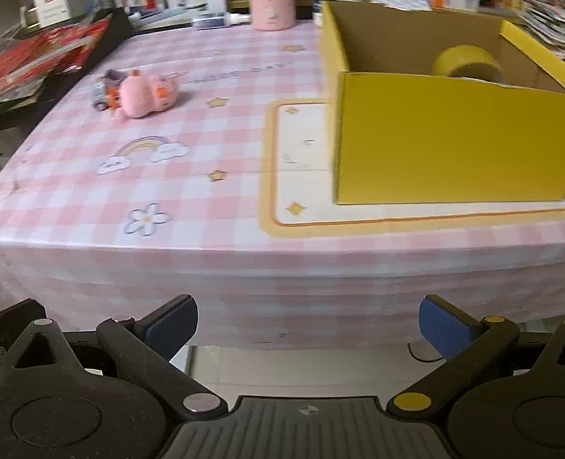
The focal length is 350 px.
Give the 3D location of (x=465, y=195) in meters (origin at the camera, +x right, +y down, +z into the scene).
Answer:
(0.156, -0.028, 0.279)

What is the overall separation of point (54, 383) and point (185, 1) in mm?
964

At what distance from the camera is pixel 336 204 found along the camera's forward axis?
29.5cm

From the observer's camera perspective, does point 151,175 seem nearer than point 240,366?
Yes

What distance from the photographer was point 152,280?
1.001 feet

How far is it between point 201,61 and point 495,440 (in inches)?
23.35

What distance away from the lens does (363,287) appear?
0.966ft

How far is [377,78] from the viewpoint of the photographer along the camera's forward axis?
0.205 m

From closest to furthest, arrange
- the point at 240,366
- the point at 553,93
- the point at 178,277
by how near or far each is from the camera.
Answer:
the point at 553,93 → the point at 178,277 → the point at 240,366

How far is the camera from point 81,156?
0.370 m

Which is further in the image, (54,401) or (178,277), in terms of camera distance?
(178,277)

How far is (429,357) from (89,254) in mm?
920

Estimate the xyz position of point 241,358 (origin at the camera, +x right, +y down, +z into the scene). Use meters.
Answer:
(-0.120, 0.365, 0.971)

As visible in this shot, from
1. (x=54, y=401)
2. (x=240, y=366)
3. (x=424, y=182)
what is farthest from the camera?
(x=240, y=366)

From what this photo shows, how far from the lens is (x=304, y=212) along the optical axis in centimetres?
29.2

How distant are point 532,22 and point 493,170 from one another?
1.942 feet

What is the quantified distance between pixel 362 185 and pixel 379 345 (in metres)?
0.202

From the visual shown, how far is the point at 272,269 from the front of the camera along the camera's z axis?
28.1cm

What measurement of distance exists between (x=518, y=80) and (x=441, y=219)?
0.753 ft

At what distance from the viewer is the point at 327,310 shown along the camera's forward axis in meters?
0.326

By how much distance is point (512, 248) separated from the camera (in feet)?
0.846

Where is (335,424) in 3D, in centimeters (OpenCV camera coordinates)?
(0.8, 3.2, 5.2)
